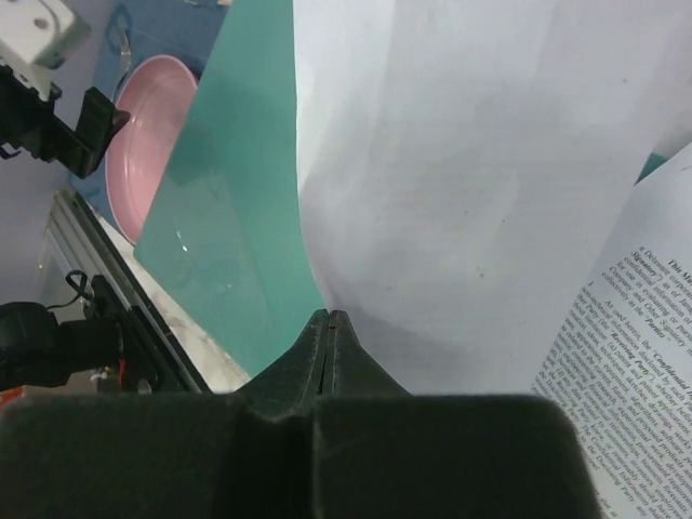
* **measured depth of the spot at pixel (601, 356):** 22.8cm.
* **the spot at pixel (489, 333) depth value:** 22.1cm.
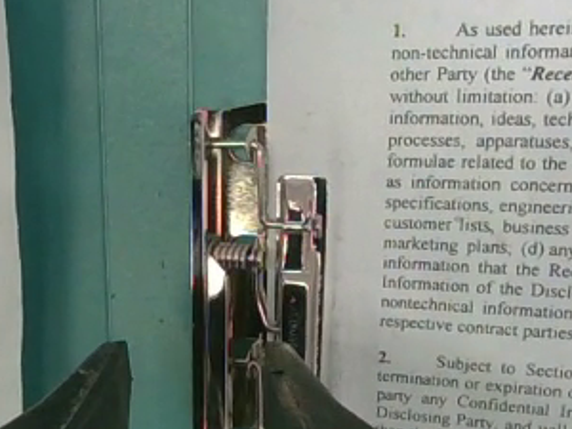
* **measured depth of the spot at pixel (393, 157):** 16.3cm.
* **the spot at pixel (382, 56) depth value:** 16.1cm.
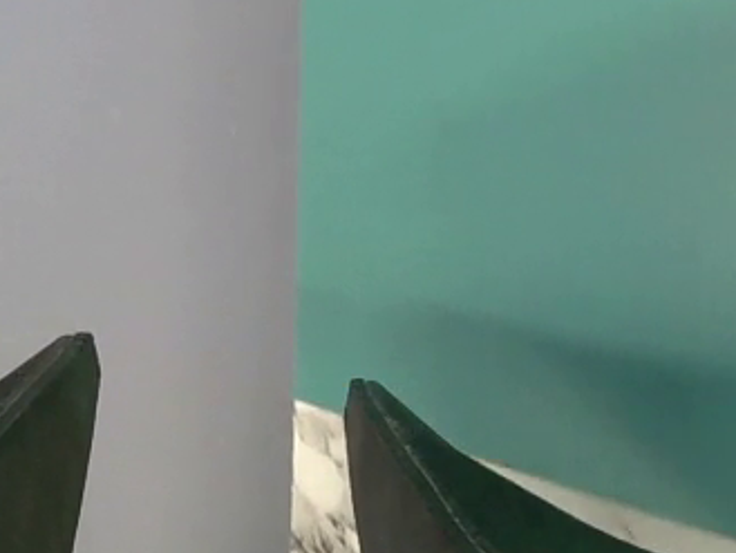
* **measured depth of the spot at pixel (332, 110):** 21.3cm.
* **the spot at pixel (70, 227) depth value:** 24.2cm.
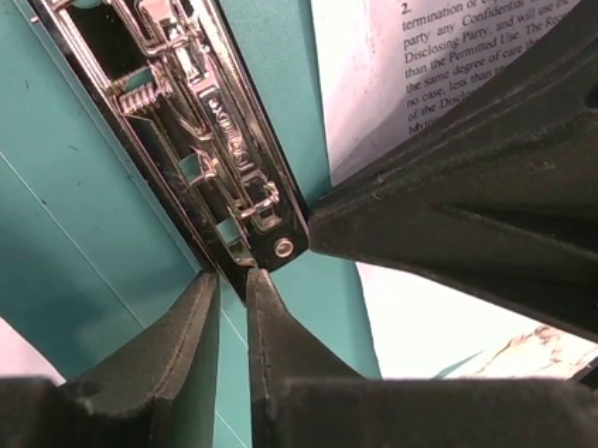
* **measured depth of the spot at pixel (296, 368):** 8.2cm.
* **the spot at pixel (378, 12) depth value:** 13.6cm.
